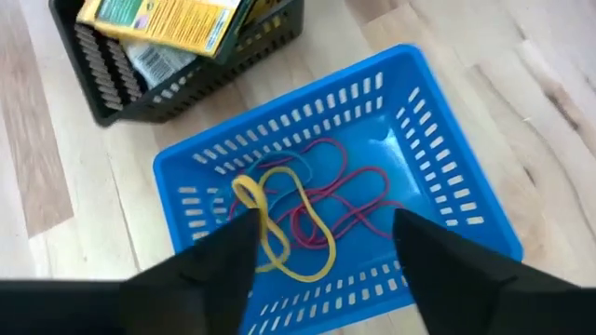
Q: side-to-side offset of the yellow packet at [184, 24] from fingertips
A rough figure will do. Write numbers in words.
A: Seven centimetres left.
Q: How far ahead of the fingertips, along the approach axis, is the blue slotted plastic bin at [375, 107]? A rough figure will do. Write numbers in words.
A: Ten centimetres.
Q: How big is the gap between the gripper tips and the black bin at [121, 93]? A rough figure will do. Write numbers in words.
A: Eighteen centimetres.
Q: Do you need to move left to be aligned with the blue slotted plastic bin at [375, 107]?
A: No.
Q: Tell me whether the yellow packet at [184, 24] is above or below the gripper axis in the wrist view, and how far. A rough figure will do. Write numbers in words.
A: Seven centimetres up.
